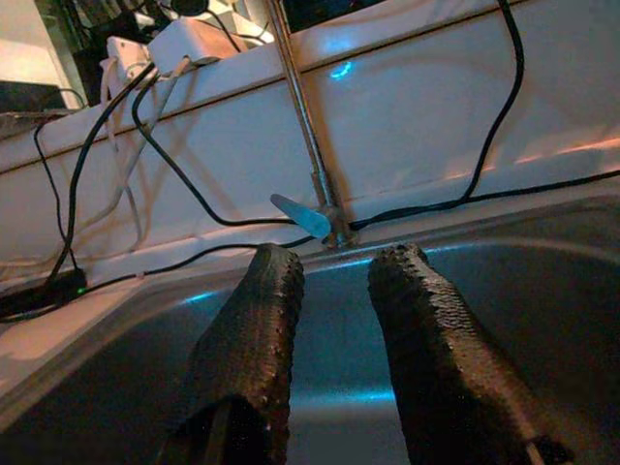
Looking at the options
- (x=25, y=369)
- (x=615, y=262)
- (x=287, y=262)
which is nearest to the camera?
(x=287, y=262)

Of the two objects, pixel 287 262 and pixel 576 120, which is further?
pixel 576 120

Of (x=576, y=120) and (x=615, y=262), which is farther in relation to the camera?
(x=576, y=120)

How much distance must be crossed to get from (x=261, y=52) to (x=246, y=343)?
1.285 feet

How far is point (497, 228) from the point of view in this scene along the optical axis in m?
0.359

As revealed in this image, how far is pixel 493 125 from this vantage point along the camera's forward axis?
1.195 ft

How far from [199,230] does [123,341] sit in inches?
6.98

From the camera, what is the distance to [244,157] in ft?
1.501

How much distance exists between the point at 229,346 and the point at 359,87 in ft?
1.275

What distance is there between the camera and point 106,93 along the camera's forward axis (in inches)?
19.01

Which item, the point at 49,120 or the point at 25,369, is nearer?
the point at 25,369

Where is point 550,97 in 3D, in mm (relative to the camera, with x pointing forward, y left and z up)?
(384, -238, 130)

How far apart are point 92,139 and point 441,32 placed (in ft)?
1.255

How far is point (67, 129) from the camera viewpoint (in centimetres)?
47.8

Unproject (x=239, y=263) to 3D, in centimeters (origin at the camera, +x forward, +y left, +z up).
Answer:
(47.6, 8.4, -4.1)

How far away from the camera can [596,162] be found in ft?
1.285

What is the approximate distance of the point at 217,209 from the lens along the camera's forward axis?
497 millimetres

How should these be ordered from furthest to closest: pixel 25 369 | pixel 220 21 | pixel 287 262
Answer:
pixel 220 21 > pixel 25 369 > pixel 287 262

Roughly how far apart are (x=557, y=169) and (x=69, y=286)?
625mm

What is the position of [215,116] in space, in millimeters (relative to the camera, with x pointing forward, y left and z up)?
(444, 106, 127)

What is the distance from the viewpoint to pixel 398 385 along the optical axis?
8.2 centimetres

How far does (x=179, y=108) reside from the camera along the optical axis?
44.0 cm

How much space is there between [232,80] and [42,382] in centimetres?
33.5
